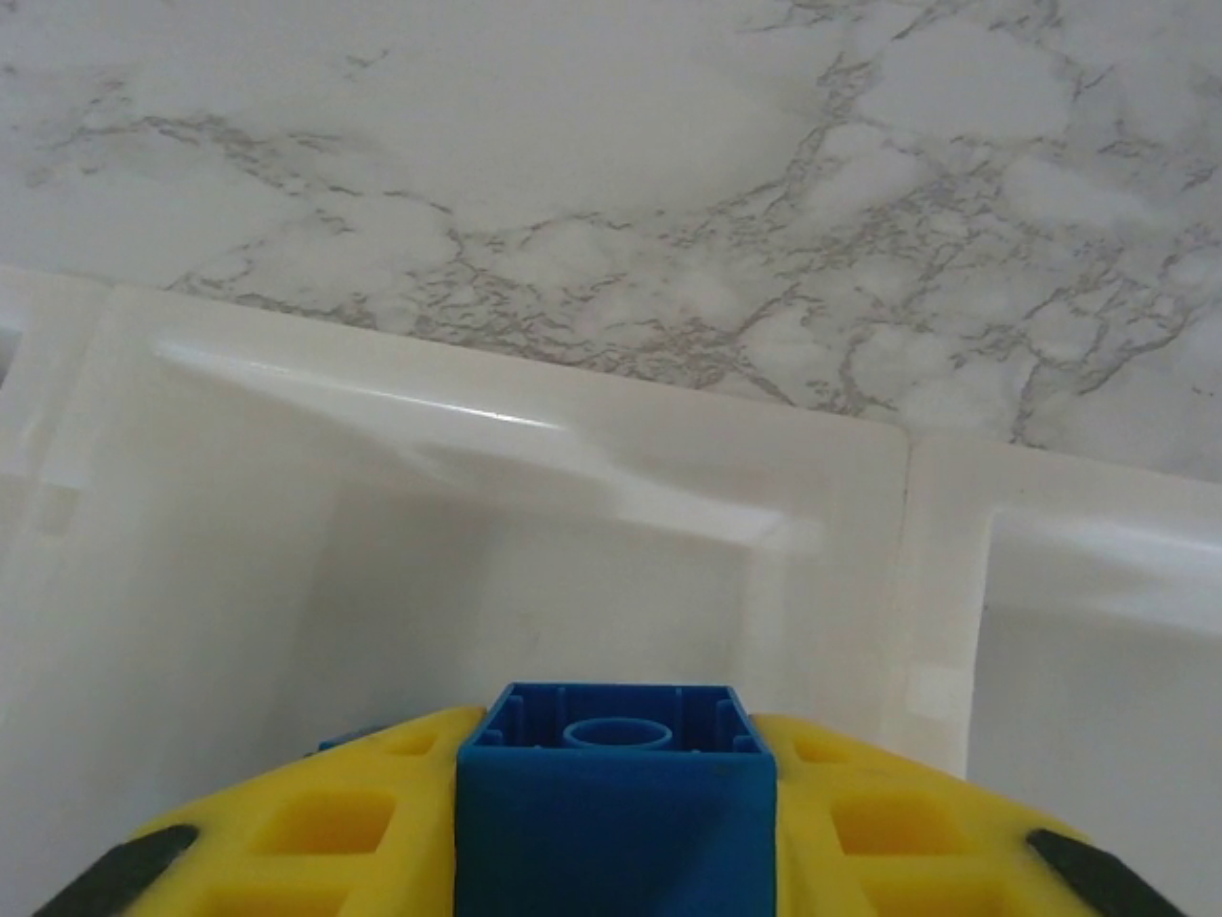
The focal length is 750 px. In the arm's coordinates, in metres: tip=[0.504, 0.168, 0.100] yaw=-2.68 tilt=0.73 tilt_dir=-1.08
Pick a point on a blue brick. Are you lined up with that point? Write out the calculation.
Blue brick: pixel (615, 801)
Where the gripper would land if lowered straight down: (615, 755)
Offset right in the image: about 0.001 m
Offset up in the image: about -0.003 m
Image right, in the arm's axes = (cos(yaw), sin(yaw)) = (cos(-2.68), sin(-2.68)) = (-0.895, -0.445)
Image up, in the arm's axes = (-sin(yaw), cos(yaw)) = (0.445, -0.895)
Move = offset right * image right + offset up * image up = 0.001 * (-0.895, -0.445) + (-0.003) * (0.445, -0.895) = (-0.002, 0.002) m
New position = tip + move = (0.504, 0.168) + (-0.002, 0.002) = (0.502, 0.170) m
Distance to move = sqrt((-0.002)^2 + 0.002^2) = 0.003 m
Lined up (within 0.02 m)? 0.003 < 0.02, so yes
